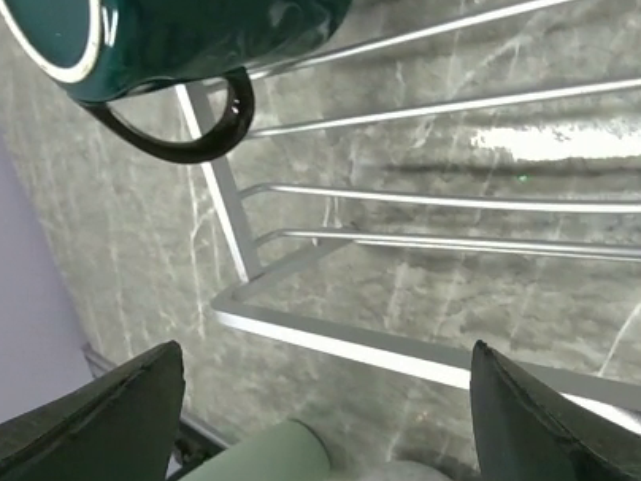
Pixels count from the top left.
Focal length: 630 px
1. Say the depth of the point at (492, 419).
Approximately 0.119 m.
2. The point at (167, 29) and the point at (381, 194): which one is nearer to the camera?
The point at (167, 29).
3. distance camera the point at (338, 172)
Approximately 0.318 m.
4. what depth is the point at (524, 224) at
Approximately 0.250 m.
